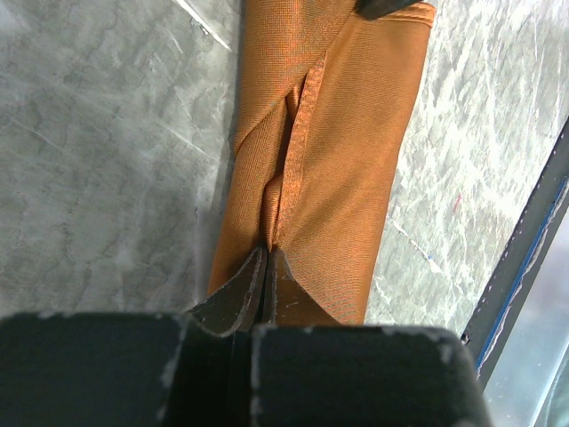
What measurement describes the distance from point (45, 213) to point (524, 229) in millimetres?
415

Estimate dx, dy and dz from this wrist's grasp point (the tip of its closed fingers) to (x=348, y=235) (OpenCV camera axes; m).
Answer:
(0.036, -0.009, 0.013)

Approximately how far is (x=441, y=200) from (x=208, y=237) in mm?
176

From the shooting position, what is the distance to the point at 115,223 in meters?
0.115

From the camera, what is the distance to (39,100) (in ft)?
0.312

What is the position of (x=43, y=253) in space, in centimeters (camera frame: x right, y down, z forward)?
(-7.3, 1.2, 10.5)

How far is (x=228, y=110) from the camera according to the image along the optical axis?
5.11 inches

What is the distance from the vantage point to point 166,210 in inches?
4.91

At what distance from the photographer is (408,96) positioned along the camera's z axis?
162 mm

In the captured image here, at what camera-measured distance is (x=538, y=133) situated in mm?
323

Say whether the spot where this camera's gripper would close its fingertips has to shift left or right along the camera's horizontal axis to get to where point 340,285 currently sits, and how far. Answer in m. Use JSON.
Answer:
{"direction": "right", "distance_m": 0.033}

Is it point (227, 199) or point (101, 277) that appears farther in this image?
point (227, 199)

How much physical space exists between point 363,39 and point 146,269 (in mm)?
127

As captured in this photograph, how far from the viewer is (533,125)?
31.1 cm

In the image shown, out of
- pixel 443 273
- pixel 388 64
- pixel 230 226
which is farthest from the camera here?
pixel 443 273

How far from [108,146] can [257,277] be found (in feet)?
0.203

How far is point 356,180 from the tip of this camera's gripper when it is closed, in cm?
5.3

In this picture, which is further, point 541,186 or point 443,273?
point 541,186

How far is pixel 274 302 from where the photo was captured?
0.088m

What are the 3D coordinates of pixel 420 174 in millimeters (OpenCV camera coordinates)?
(87, -26, 219)

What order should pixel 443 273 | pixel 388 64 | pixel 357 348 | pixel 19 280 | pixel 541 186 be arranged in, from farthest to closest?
pixel 541 186 > pixel 443 273 > pixel 388 64 > pixel 19 280 > pixel 357 348

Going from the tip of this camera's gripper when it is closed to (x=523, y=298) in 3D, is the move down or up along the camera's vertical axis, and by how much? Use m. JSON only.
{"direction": "down", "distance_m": 0.080}

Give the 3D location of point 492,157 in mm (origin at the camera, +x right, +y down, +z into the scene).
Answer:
(167, -46, 276)

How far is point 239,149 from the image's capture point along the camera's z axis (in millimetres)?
131

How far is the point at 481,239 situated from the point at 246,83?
0.875ft

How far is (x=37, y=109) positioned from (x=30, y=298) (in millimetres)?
56

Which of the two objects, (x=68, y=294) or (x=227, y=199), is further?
(x=227, y=199)
